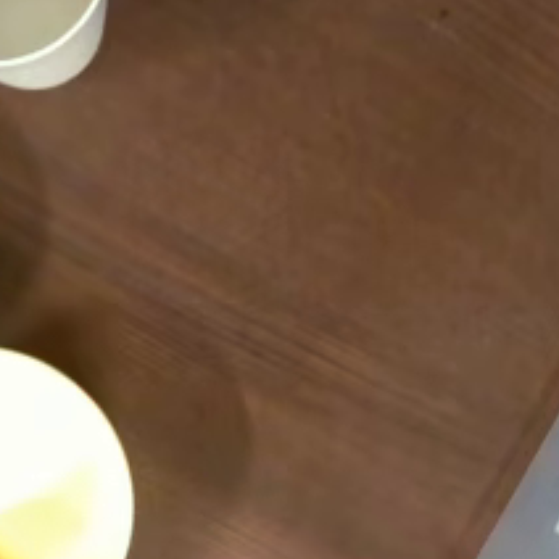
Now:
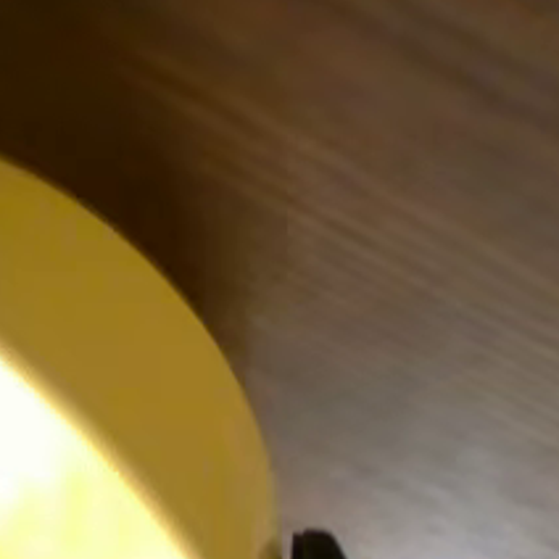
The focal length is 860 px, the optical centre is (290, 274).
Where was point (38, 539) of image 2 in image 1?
[75, 496]
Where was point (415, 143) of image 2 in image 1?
[203, 353]
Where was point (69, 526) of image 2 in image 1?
[87, 489]
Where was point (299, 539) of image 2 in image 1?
on the gripper
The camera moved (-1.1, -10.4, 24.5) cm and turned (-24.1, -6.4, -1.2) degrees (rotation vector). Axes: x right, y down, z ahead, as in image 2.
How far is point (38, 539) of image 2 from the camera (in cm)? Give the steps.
Same point in image 1: (75, 496)
Lens distortion: small
Without the rotation = (75, 496) rotated by (24.1, 6.4, 1.2) degrees = (178, 124)
Parallax in y = 124 - 539 = -415 px
Pixels from centre = 124 - 274 = -150 px
Depth = (focal length * move down - pixels from centre * move ahead) / parallax = (860 * (-10.4) - (-150) * 24.5) / (-415) = (-8944 - (-3675)) / (-415) = -5269 / (-415) = 12.7 cm
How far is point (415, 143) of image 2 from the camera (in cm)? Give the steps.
Same point in image 1: (203, 353)
Lens distortion: small
Without the rotation = (203, 353) rotated by (24.1, 6.4, 1.2) degrees = (301, -20)
Parallax in y = -20 - 143 = -163 px
Pixels from centre = -20 - 274 = -294 px
Depth = (focal length * move down - pixels from centre * move ahead) / parallax = (860 * (-10.4) - (-294) * 24.5) / (-163) = (-8944 - (-7203)) / (-163) = -1741 / (-163) = 10.7 cm
